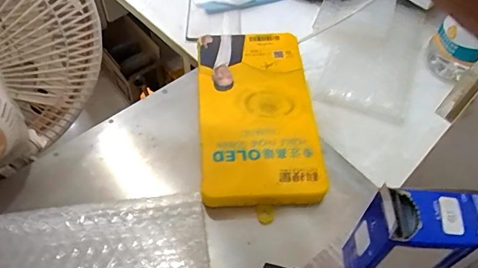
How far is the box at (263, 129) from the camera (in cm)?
38.5
